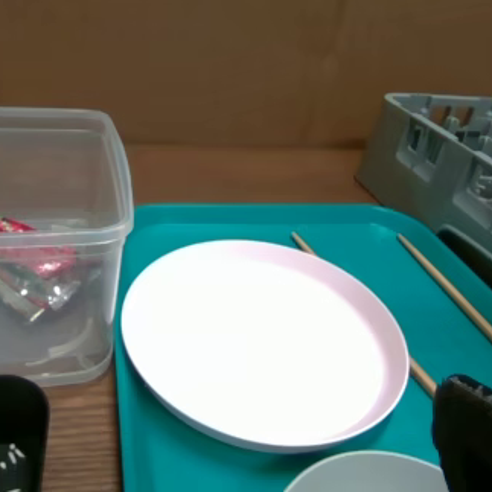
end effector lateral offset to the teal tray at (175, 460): 0.5in left.
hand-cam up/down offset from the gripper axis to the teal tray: 6.1in down.
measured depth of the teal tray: 10.1in.
